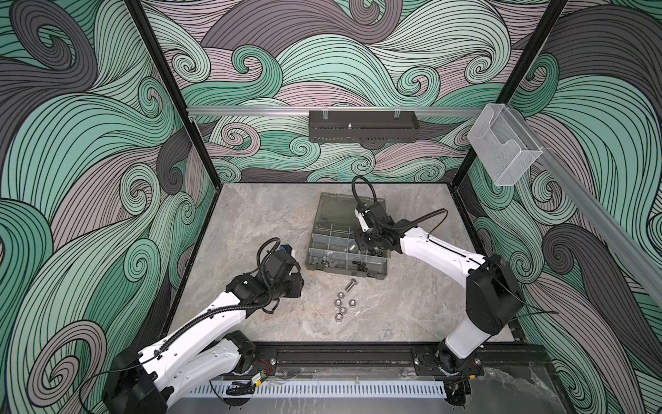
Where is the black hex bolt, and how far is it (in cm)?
(362, 266), 93.9 cm
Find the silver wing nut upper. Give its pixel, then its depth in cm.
(327, 262), 95.4 cm
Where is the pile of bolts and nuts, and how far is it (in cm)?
(339, 317), 83.5 cm
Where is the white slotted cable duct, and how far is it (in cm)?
(309, 388), 71.4 cm
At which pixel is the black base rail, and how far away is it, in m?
(428, 356), 0.751 m
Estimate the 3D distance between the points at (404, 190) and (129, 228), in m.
1.077
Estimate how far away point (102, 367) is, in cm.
63.4
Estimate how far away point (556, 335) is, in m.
0.742
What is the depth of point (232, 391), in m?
0.725
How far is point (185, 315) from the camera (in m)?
0.841
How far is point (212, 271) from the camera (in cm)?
94.1
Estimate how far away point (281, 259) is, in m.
0.595
